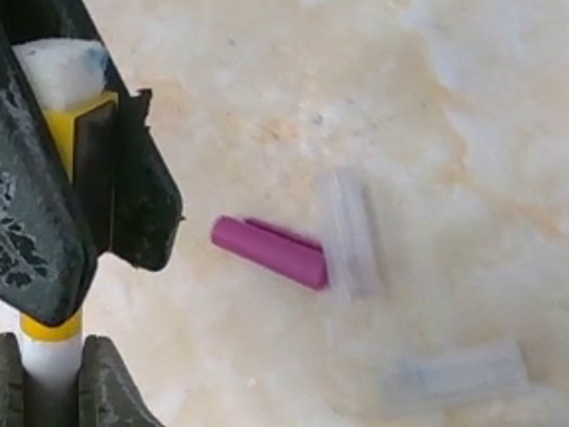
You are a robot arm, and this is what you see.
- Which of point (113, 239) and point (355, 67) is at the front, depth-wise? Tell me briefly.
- Going with point (113, 239).
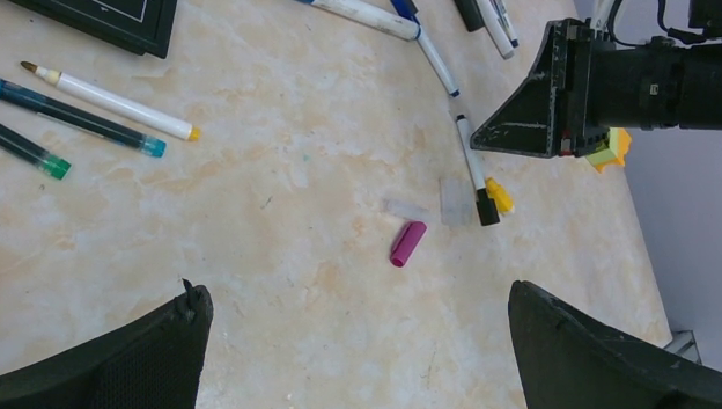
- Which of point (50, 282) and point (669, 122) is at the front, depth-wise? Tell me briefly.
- Going with point (50, 282).
